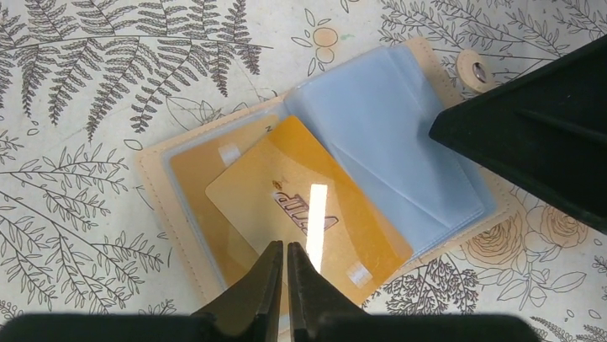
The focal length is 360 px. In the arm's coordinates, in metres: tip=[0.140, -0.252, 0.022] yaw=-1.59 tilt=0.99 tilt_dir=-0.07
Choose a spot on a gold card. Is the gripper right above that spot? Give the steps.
Gold card: pixel (285, 194)
Where the gripper would land: (285, 251)
Offset right in the image ≈ 0.000 m
Offset up in the image ≈ 0.024 m
Image right, in the arm's axes = (cos(yaw), sin(yaw)) = (cos(-1.59), sin(-1.59)) = (-0.019, -1.000)
Image up, in the arm's axes = (-sin(yaw), cos(yaw)) = (1.000, -0.019)
Move = offset right × image right + offset up × image up = 0.000 × (-0.019, -1.000) + 0.024 × (1.000, -0.019) = (0.024, 0.000) m
New position = tip + move = (0.140, -0.252) + (0.024, 0.000) = (0.164, -0.252) m
Distance to move = √(0.024² + 0.000²) = 0.024 m
Lined up (within 0.02 m)? 0.024 ≥ 0.02, so no
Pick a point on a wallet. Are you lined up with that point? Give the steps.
Wallet: pixel (366, 107)
Where the gripper would land: (285, 251)
Offset right in the image ≈ 0.040 m
Offset up in the image ≈ 0.068 m
Image right, in the arm's axes = (cos(yaw), sin(yaw)) = (cos(-1.59), sin(-1.59)) = (-0.019, -1.000)
Image up, in the arm's axes = (-sin(yaw), cos(yaw)) = (1.000, -0.019)
Move = offset right × image right + offset up × image up = 0.040 × (-0.019, -1.000) + 0.068 × (1.000, -0.019) = (0.067, -0.041) m
New position = tip + move = (0.140, -0.252) + (0.067, -0.041) = (0.207, -0.293) m
Distance to move = √(0.067² + (-0.041)²) = 0.079 m
Lined up (within 0.02 m)? 0.079 ≥ 0.02, so no
